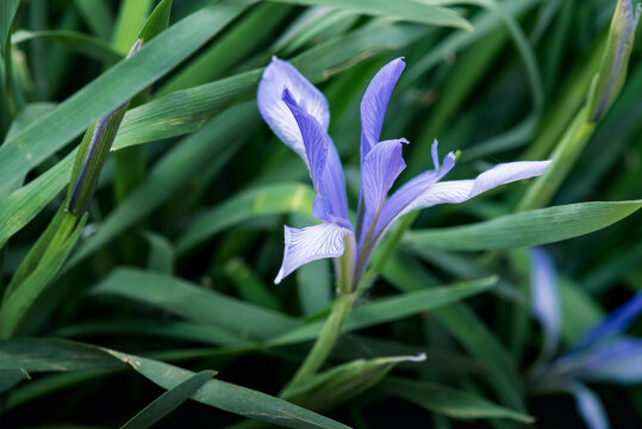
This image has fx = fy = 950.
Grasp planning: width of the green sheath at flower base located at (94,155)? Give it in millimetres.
Approximately 8 millimetres.
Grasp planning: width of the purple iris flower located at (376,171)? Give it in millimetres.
Approximately 67 millimetres.
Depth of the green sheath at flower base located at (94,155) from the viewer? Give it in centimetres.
It's roughly 25.8 centimetres from the lens.
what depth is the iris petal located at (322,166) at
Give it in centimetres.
I'd estimate 24.1 centimetres.
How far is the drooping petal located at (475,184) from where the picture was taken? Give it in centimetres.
Estimated at 23.8 centimetres.
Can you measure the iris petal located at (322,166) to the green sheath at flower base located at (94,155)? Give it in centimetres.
Around 6.4 centimetres.
